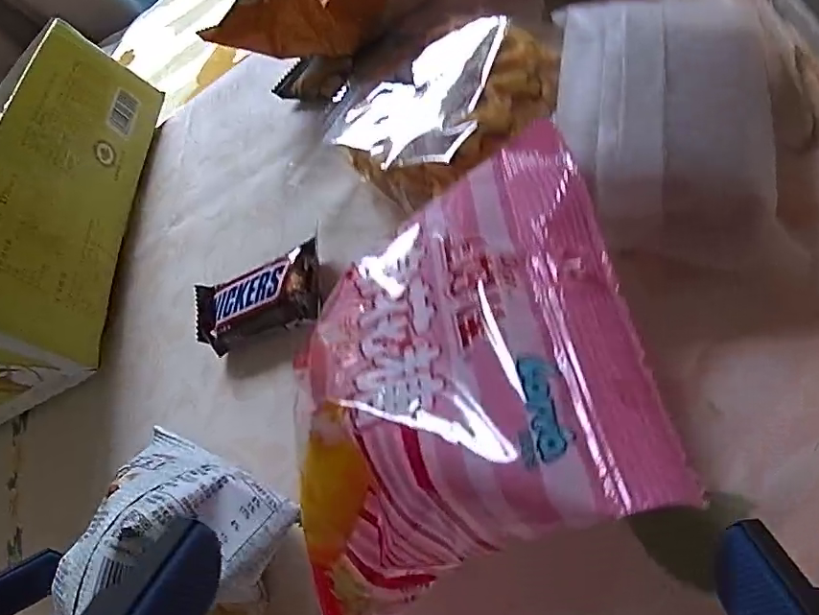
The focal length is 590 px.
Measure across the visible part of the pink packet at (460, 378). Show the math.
True span ~ 8.3 cm
Opposite edges: (305, 443), (626, 309)
Span in pixels = sqrt((626 - 305)**2 + (443 - 309)**2) = 348 px
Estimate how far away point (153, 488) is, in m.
0.18
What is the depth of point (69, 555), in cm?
16.5
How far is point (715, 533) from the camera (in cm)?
14.0
